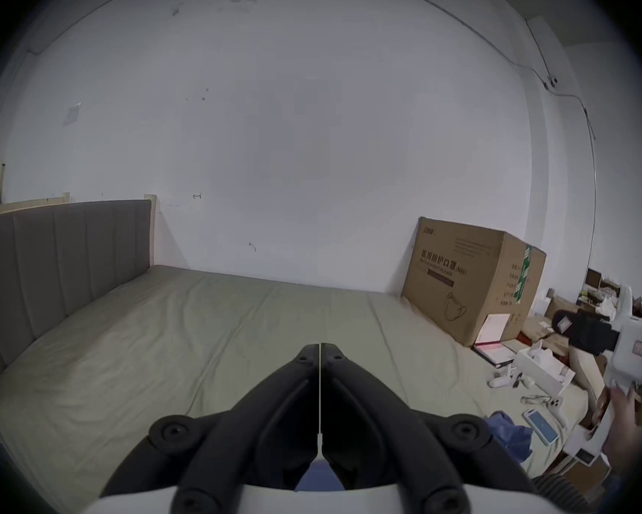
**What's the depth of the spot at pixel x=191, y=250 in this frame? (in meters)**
0.995 m from the camera.

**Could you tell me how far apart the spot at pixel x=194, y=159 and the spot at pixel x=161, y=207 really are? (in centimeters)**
They're about 31.2 cm apart.

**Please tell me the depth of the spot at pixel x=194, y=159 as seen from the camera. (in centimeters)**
88.9 cm.

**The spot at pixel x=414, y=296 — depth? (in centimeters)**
Looks like 115.0 cm.

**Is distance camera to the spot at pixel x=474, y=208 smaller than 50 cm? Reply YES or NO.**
NO

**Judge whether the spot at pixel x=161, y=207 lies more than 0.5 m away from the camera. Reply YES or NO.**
YES

